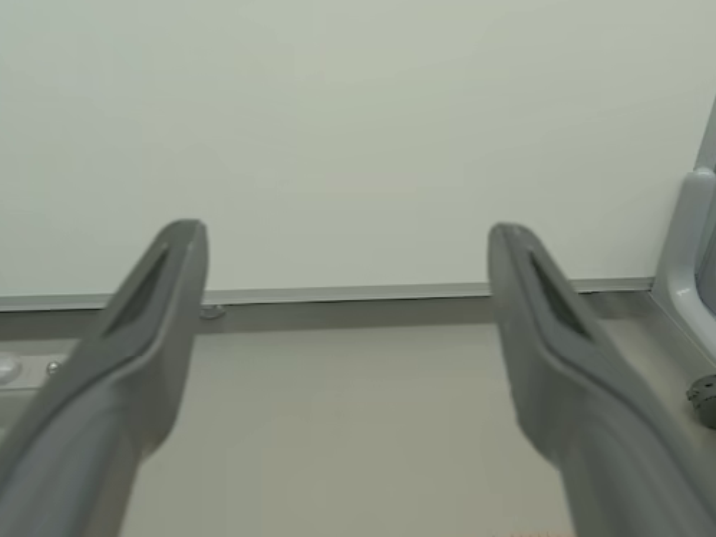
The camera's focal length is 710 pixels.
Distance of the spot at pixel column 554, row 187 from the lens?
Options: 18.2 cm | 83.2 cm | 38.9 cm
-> 83.2 cm
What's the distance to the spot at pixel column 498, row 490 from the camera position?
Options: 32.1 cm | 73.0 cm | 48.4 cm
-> 73.0 cm
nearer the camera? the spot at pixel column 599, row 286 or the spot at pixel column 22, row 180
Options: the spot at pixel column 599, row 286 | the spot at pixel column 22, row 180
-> the spot at pixel column 22, row 180
